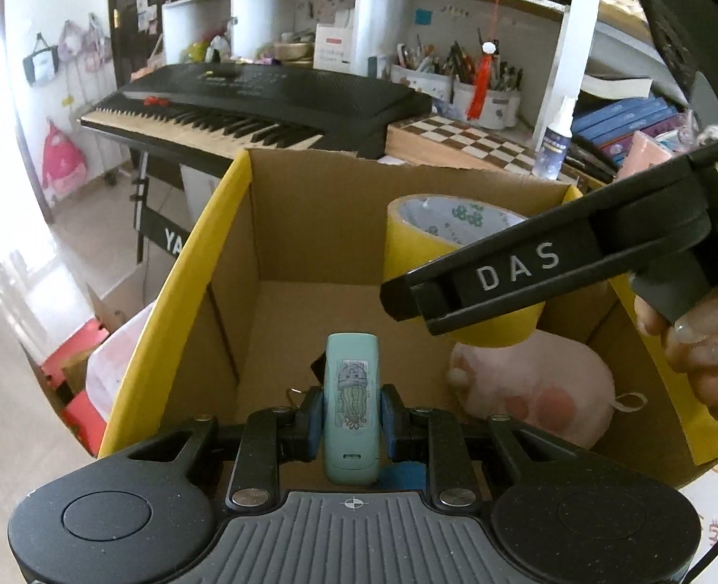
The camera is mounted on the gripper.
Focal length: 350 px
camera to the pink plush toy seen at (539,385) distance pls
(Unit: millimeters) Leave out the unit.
154
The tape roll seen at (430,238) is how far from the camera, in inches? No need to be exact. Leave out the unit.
6
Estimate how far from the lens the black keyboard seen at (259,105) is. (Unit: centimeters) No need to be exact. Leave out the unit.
56
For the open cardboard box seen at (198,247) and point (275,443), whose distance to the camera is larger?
open cardboard box seen at (198,247)
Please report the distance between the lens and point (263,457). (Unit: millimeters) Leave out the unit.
72
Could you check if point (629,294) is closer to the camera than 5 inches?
no
